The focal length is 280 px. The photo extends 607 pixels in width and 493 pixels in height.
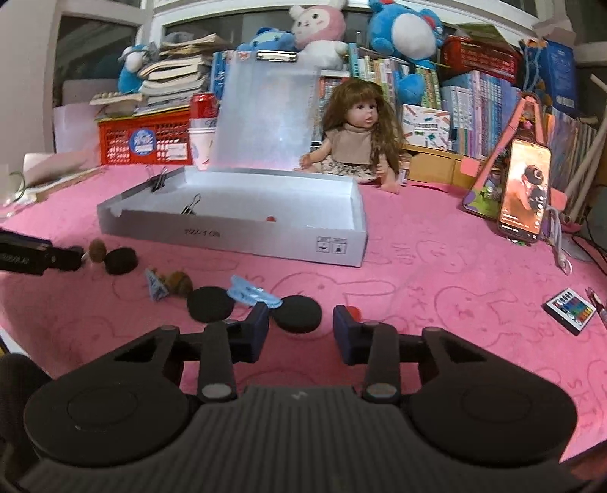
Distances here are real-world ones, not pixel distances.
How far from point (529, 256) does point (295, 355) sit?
359mm

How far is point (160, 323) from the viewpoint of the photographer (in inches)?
6.68

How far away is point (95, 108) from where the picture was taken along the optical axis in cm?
62.5

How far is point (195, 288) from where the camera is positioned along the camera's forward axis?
0.210 m

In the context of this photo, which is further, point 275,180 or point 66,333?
point 275,180

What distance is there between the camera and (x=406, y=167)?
0.565 m

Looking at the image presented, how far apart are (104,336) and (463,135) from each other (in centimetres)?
74.0

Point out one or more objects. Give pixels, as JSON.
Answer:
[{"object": "blue hair clip", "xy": [254, 295]}]

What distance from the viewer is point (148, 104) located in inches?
24.14

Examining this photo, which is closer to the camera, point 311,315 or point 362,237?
point 311,315

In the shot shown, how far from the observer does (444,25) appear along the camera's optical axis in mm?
571

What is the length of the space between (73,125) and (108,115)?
0.128 metres

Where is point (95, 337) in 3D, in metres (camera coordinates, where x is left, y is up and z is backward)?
(0.139, -0.065, -0.146)

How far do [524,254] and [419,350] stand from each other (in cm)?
35.8

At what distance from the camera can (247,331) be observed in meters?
0.095

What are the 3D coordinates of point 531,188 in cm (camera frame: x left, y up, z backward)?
(-36.2, 8.3, -32.8)

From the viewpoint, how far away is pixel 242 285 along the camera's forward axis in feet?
0.646

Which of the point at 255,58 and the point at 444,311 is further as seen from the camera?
the point at 255,58
